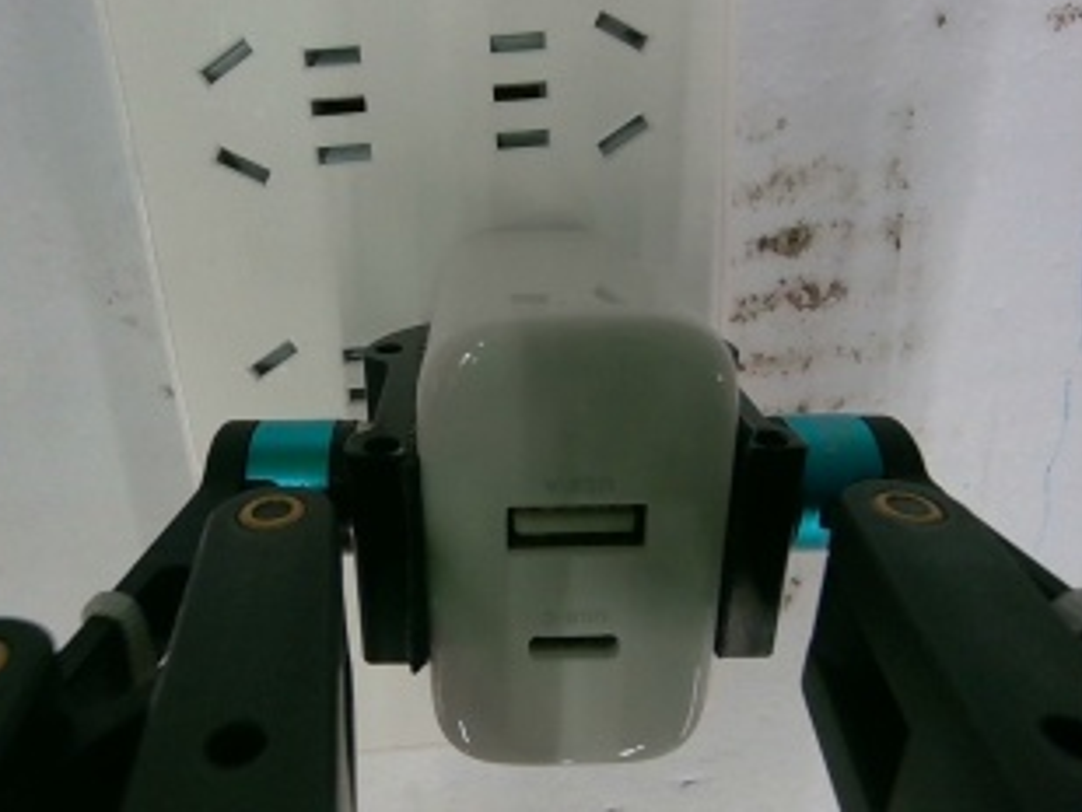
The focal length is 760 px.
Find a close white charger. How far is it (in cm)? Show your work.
Location: (576, 383)
Opposite edges: (425, 497), (726, 497)
Apparent size = 726 - 425 = 301 px
Actual size ≈ 3.0 cm
Distance = focal length × actual size / apparent size = 760 × 3.0 / 301 = 7.6 cm
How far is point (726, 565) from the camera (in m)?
0.082
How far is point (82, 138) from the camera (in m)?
0.130
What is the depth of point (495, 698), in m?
0.084
